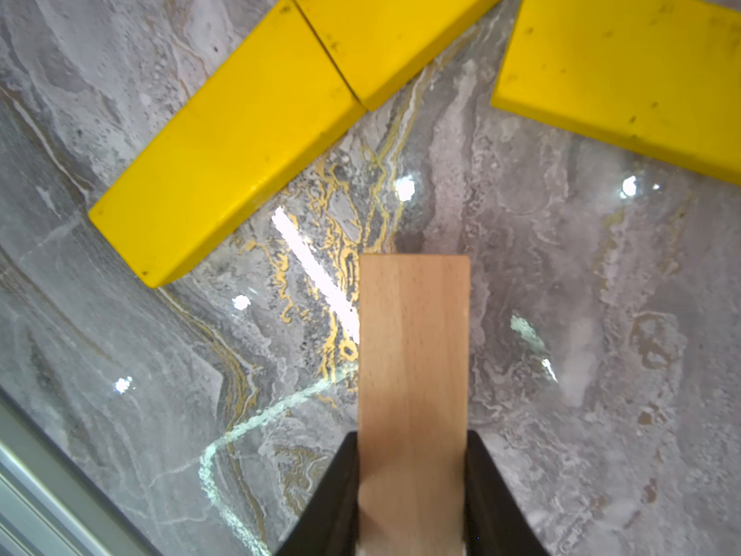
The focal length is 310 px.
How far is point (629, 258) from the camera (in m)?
0.10
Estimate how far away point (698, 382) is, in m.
0.11
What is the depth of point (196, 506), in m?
0.15
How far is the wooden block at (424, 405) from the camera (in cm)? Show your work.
Real span: about 2.9 cm
Edges: (358, 405), (466, 406)
Apparent span = sqrt((466 - 358)^2 + (406 - 405)^2) = 108 px
Distance from the camera = focal length * real span / apparent span = 310 * 2.9 / 108 = 8.3 cm
